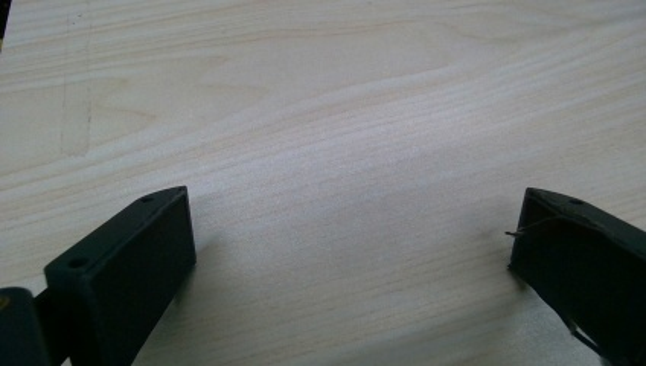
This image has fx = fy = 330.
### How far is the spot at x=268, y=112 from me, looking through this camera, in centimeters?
About 12.4 centimeters.

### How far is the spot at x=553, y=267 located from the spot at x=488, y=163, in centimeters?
About 4.9 centimeters.

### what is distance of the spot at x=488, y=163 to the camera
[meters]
About 0.114 meters.

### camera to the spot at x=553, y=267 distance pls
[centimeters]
About 7.2 centimeters.

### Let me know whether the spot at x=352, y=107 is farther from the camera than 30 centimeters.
No.

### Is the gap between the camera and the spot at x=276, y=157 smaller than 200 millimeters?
Yes.

